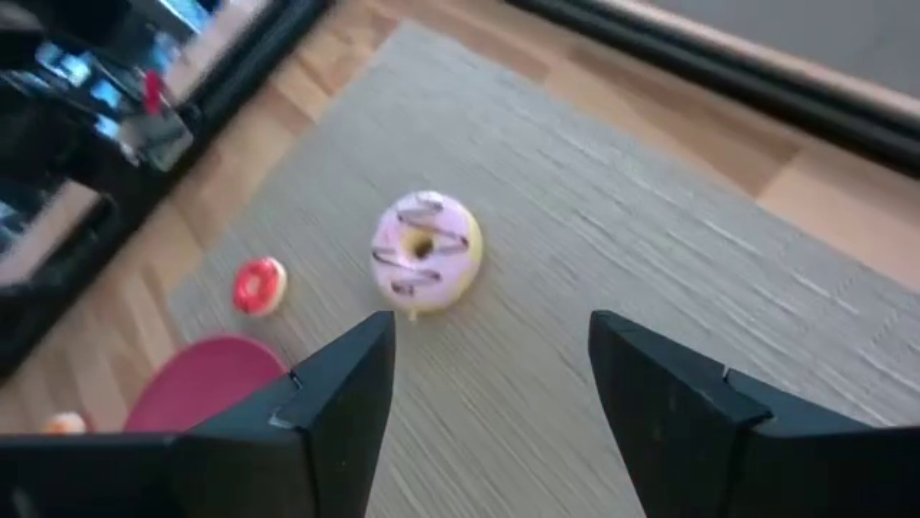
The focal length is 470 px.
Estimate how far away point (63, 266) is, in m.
0.491
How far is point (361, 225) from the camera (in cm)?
37.6
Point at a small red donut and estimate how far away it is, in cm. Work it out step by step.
Location: (259, 285)
Edges: (260, 258), (260, 315)
Apparent size = 315 - 258 = 57 px
Actual size: about 4.8 cm
Distance = focal length * actual size / apparent size = 470 * 4.8 / 57 = 39.6 cm
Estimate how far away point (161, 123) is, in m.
0.494
